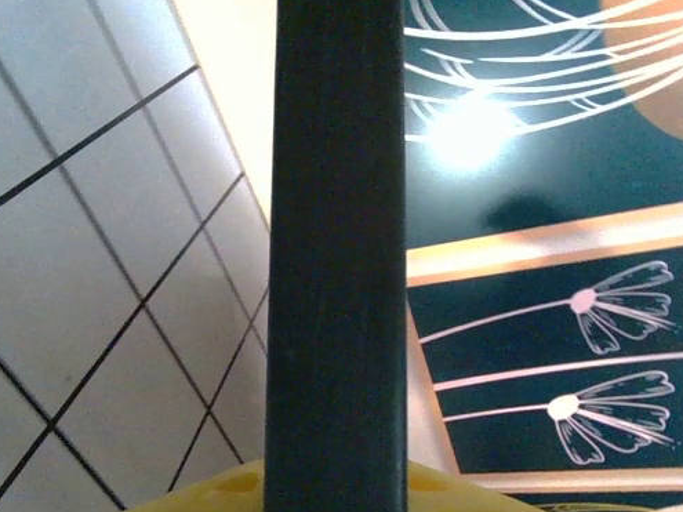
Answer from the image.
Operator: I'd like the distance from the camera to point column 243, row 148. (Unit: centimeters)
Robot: 49.8
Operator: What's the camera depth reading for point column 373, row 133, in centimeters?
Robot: 6.5
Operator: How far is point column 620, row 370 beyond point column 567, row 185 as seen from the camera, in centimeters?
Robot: 9.6
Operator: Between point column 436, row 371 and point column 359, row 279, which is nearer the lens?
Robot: point column 359, row 279
